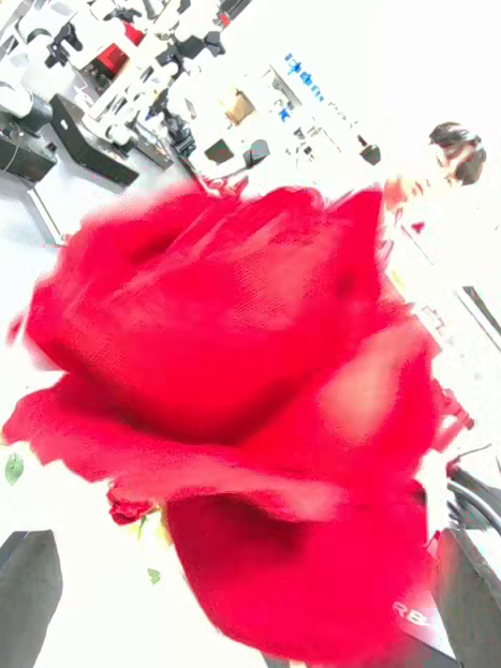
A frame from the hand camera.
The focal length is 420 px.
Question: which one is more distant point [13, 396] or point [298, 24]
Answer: Point [298, 24] sits farther back.

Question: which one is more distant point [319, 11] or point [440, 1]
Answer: Point [319, 11] sits farther back.

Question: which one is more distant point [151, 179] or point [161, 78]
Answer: Point [151, 179] sits farther back.

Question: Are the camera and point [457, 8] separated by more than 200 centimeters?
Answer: Yes

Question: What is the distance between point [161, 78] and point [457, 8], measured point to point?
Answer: Close to 278 centimeters.

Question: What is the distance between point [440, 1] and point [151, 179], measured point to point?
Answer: They're about 321 centimeters apart.

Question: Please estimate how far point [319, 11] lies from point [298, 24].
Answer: I get 29 centimeters.

